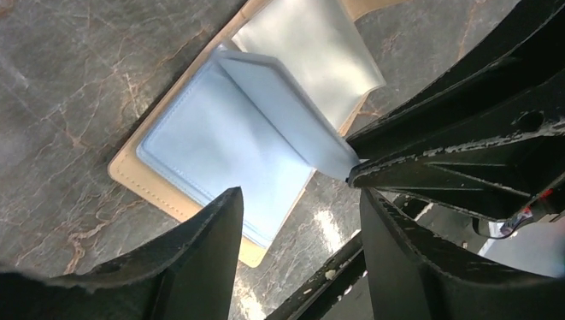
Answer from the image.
Estimate the real-world distance between pixel (x=347, y=295) and pixel (x=250, y=266). Tell me briefly.
Approximately 10.0 cm.

Estimate the real-world distance between pixel (x=354, y=67) and pixel (x=479, y=167). Tell me briefly.
Approximately 8.9 cm.

Estimate the real-world distance between pixel (x=246, y=74) and pixel (x=383, y=103). Tell me briefly.
Approximately 14.2 cm.

What is the depth value of pixel (x=28, y=0)? Tell me briefly.
Around 14.4 cm.

At what distance from the camera does pixel (x=250, y=266) appear? Tell me briefly.
Looks like 22.3 cm.

How far back from the lens is pixel (x=383, y=103)? Tell me briefly.
Approximately 27.7 cm.

Which of these is closer to the viewer: pixel (x=347, y=295) or pixel (x=246, y=74)? Tell me briefly.
Going with pixel (x=246, y=74).

